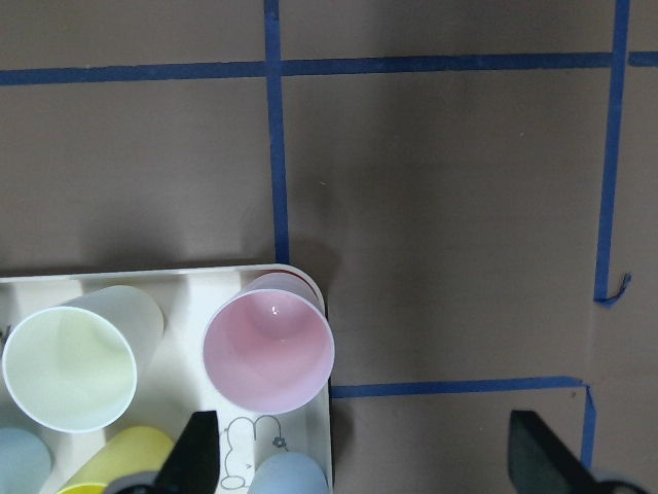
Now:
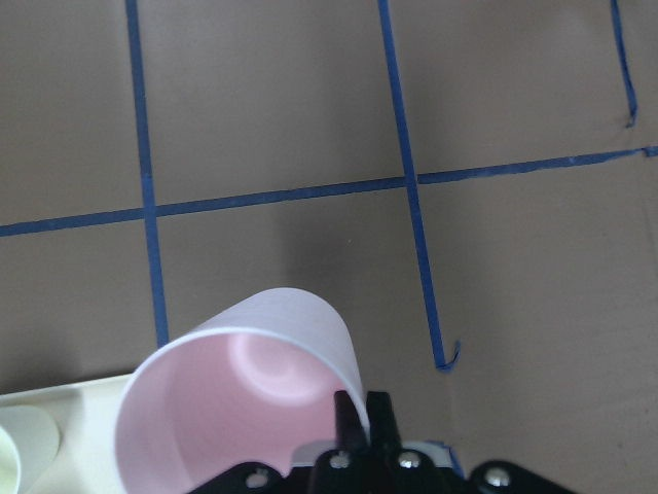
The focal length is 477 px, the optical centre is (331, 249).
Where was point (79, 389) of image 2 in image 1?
[185, 275]
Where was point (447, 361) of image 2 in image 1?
[609, 296]
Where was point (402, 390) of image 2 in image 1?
[548, 321]
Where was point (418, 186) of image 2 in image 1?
[628, 69]
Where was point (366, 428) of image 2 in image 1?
on the gripper
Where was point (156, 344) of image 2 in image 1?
[274, 234]
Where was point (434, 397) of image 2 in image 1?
[583, 334]
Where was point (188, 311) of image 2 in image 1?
[312, 200]
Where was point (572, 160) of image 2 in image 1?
out of view
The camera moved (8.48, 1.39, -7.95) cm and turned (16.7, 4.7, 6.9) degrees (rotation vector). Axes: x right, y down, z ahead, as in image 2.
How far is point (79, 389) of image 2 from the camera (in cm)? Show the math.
Same point in image 1: (185, 275)
Lens distortion: small
Without the rotation = (185, 275) rotated by (-16.7, -4.7, -6.9) degrees = (143, 446)
Parallax in x = 143 - 79 = 64 px
Pixels from centre = 143 - 331 = -188 px
Depth = (focal length * move right - pixels from centre * move ahead) / parallax = (477 * 8.48 - (-188) * (-7.95)) / 64 = (4044.96 - 1494.6) / 64 = 2550.36 / 64 = 39.8 cm
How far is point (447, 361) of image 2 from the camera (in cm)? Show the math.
Same point in image 1: (609, 296)
Lens distortion: small
Without the rotation = (609, 296) rotated by (-16.7, -4.7, -6.9) degrees = (586, 406)
Parallax in x = 586 - 447 = 139 px
Pixels from centre = 586 - 331 = 255 px
Depth = (focal length * move right - pixels from centre * move ahead) / parallax = (477 * 8.48 - 255 * (-7.95)) / 139 = (4044.96 - (-2027.25)) / 139 = 6072.21 / 139 = 43.7 cm
